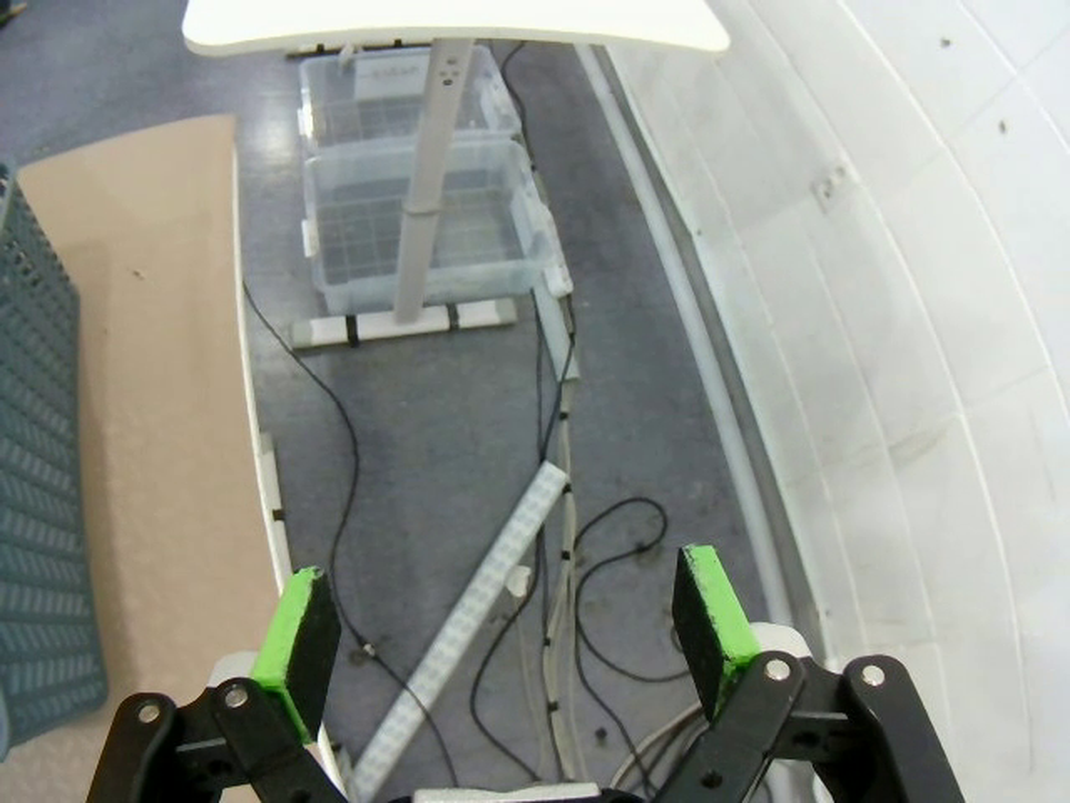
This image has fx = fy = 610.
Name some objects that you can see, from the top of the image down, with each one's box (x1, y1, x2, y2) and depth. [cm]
1. white metal bar: [395, 38, 475, 325], 61.4 cm
2. clear plastic storage box: [299, 47, 520, 154], 148.7 cm
3. clear plastic storage box: [304, 141, 568, 315], 147.3 cm
4. blue plastic basket: [0, 162, 107, 760], 20.4 cm
5. white metal bar: [291, 298, 517, 350], 128.4 cm
6. white metal bar: [353, 462, 568, 801], 108.5 cm

